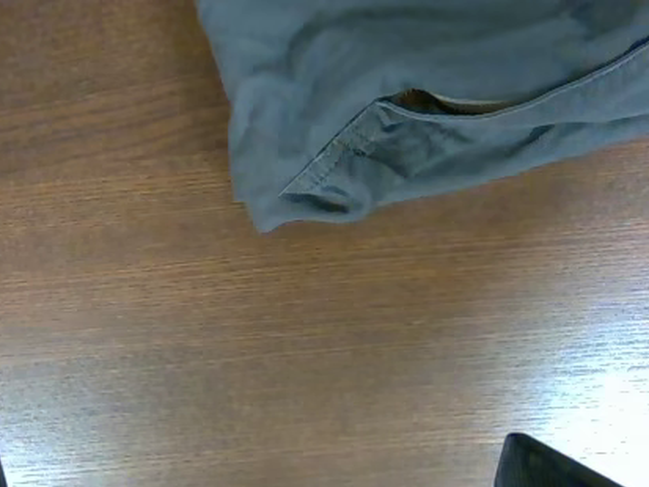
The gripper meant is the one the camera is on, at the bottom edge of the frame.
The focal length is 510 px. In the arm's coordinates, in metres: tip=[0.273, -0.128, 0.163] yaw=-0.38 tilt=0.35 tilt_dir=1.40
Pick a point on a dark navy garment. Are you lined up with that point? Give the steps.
Dark navy garment: pixel (407, 99)
Spot straight below the gripper: (279, 309)
Offset right in the image ~ 0.051 m
Offset up in the image ~ 0.094 m
Image right, in the arm's axes = (cos(yaw), sin(yaw)) = (cos(-0.38), sin(-0.38)) = (0.929, -0.371)
Image up, in the arm's axes = (-sin(yaw), cos(yaw)) = (0.371, 0.929)
Move = offset right * image right + offset up * image up = 0.051 * (0.929, -0.371) + 0.094 * (0.371, 0.929) = (0.082, 0.068) m
Goal = tip + move = (0.273, -0.128) + (0.082, 0.068) = (0.355, -0.060) m
Distance to move = sqrt(0.082**2 + 0.068**2) = 0.107 m
Lined up (within 0.02 m)? 0.107 >= 0.02, so no
